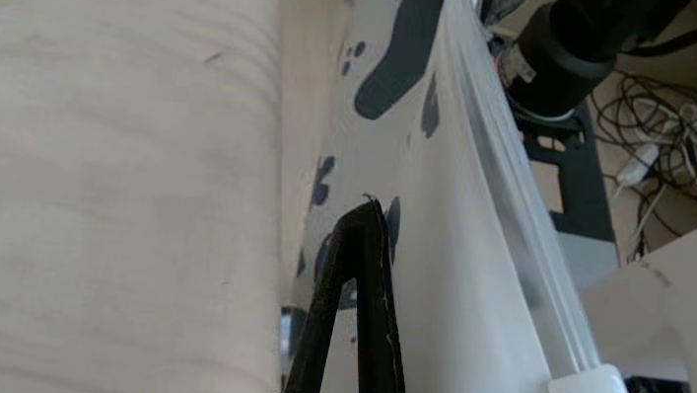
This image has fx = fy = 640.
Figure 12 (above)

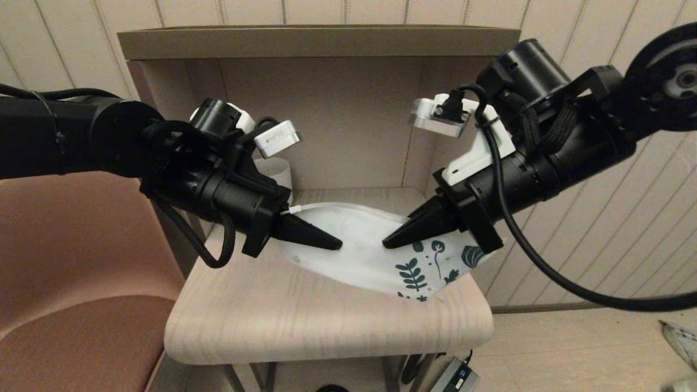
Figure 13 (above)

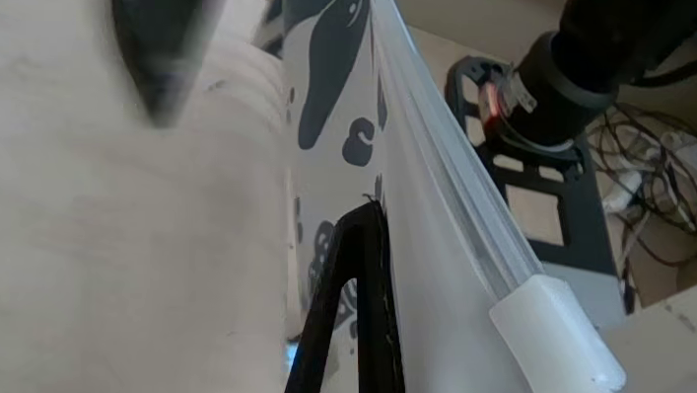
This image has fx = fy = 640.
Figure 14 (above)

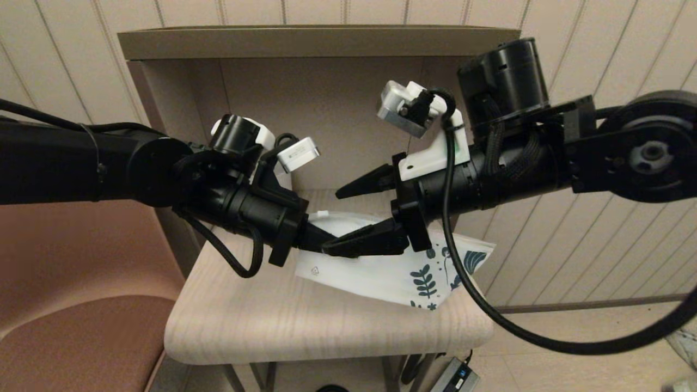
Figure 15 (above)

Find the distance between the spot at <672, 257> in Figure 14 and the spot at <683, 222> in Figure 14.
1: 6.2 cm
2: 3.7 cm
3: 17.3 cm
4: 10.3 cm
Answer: 4
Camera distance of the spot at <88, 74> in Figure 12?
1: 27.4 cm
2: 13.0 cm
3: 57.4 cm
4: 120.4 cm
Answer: 1
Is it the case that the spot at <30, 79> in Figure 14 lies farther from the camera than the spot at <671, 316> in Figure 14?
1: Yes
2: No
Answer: 2
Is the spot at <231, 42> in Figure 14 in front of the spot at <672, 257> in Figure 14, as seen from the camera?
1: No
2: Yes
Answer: 2
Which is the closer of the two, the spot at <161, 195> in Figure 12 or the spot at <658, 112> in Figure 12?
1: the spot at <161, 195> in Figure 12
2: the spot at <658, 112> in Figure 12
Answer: 1
